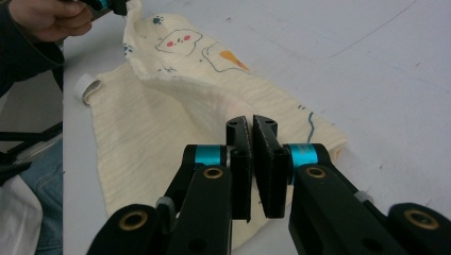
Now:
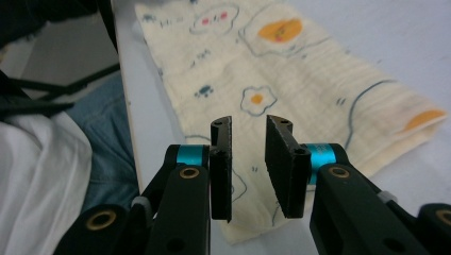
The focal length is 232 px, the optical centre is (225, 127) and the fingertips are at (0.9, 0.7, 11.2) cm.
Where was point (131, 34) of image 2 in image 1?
[73, 96]
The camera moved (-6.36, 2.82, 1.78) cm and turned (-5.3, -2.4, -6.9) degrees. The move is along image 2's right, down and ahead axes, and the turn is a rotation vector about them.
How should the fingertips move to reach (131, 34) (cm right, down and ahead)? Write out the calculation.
Same point in image 1: (73, 96)
Lens distortion: small
Without the rotation = (73, 96) rotated by (5.3, 2.4, 6.9) degrees = (90, 57)
Parallax in x = 90 - 131 = -41 px
Pixels from centre = 90 - 225 = -135 px
Depth = (focal length × move right - pixels from centre × move ahead) / parallax = (232 × (-6.36) - (-135) × 1.78) / (-41) = (-1475.52 - (-240.3)) / (-41) = -1235.22 / (-41) = 30.1 cm
Right of the camera = (x - centre x) × depth / focal length = (131 - 225) × 30.1 / 232 = -12.2 cm
Down from the camera = (y - centre y) × depth / focal length = (34 - 127) × 30.1 / 232 = -12.1 cm
From the fingertips = (right, down, depth) - fingertips = (-12.2, -12.1, 30.1) - (0.9, 0.7, 11.2) = (-13.1, -12.8, 18.9) cm
If I closed now, would that point be between the fingertips? no
